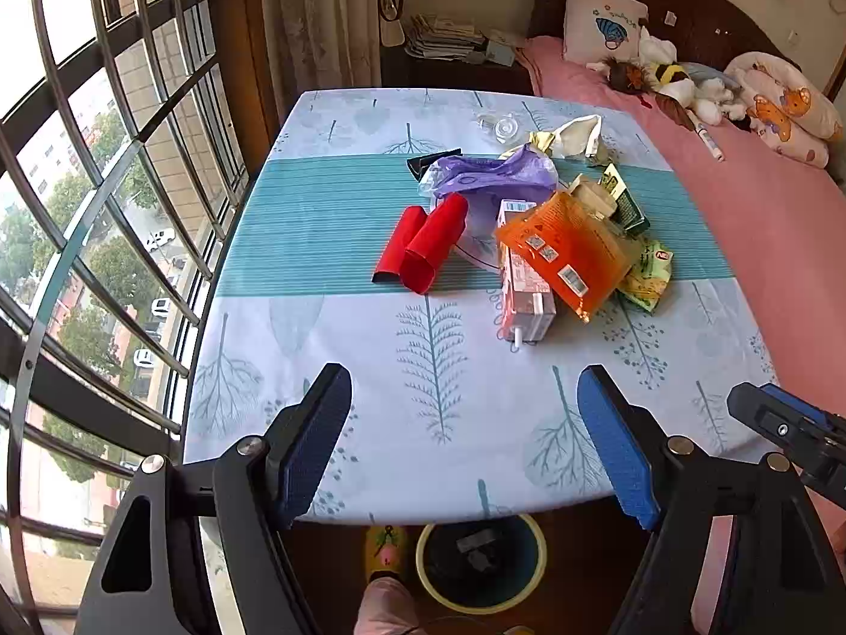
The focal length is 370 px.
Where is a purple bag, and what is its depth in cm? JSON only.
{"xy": [529, 178], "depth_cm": 40.7}
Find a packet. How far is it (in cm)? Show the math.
Pixel: (583, 257)
Edges: (533, 210), (615, 287)
Span in pixels = sqrt((615 - 533)**2 + (287 - 210)**2) = 112 px
Actual span ~ 10.5 cm
Depth = focal length * actual span / span in pixels = 370 * 10.5 / 112 = 34.7 cm
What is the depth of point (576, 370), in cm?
32.1
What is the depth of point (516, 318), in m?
0.296
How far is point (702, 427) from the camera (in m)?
0.290
